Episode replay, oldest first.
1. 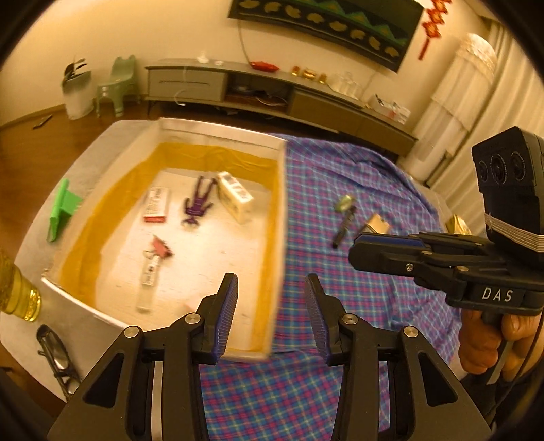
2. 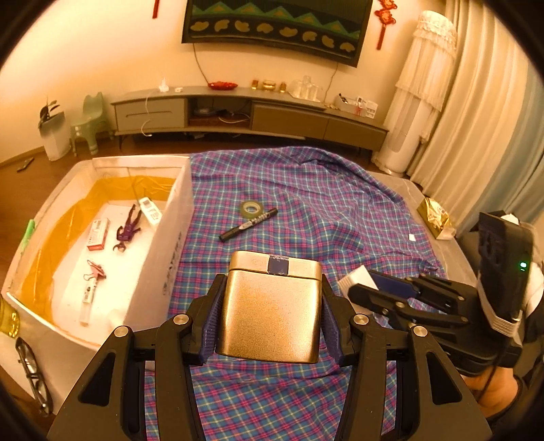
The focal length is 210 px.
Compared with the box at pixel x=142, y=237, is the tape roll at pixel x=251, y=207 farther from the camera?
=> Yes
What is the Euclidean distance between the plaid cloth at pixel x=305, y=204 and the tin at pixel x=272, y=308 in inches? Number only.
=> 13.8
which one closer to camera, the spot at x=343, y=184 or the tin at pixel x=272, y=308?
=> tin at pixel x=272, y=308
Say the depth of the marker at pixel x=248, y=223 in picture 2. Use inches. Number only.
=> 15.2
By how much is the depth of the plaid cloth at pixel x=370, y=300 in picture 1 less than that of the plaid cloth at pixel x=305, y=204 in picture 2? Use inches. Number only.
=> 4.3
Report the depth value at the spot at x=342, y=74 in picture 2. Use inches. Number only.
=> 56.2
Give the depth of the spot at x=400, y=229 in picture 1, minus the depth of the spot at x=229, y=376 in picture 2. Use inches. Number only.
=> 9.0
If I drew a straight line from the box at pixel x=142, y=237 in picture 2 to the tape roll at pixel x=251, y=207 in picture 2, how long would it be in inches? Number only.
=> 9.0
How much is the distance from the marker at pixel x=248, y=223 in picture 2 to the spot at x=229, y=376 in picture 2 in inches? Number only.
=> 10.3
